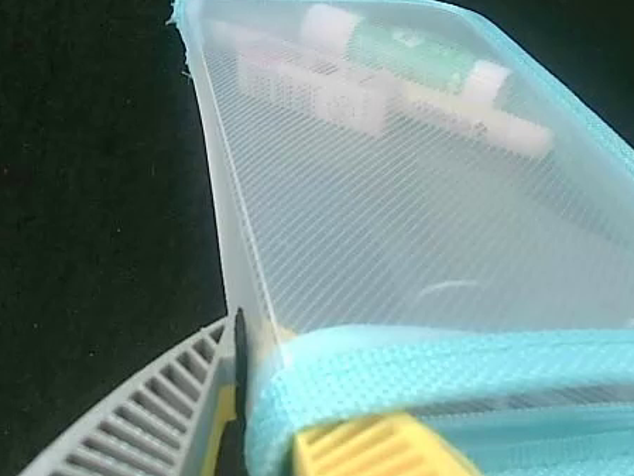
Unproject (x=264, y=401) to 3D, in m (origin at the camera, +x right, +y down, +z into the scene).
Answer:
(-0.009, 0.028, 0.111)

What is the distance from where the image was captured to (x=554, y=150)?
0.249 metres

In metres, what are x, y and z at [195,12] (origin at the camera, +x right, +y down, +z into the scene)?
(-0.052, -0.097, 0.277)

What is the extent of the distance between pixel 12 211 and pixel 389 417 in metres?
0.195

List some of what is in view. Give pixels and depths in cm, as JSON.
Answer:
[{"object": "pouch", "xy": [441, 240], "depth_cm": 20.8}]

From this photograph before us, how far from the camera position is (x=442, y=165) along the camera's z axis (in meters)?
0.239

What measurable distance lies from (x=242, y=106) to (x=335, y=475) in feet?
0.569

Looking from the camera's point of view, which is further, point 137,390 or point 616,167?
point 616,167

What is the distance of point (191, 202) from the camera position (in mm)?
256

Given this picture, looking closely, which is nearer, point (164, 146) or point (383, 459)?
point (383, 459)

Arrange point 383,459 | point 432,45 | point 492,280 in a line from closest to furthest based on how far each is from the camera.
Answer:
point 383,459
point 492,280
point 432,45

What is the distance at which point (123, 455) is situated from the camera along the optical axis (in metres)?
0.092

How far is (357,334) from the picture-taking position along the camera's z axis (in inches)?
4.79

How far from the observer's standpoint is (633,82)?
0.958ft

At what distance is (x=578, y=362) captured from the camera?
0.414 feet

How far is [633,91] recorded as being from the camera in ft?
0.955

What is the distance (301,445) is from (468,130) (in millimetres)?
183

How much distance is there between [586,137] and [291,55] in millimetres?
121
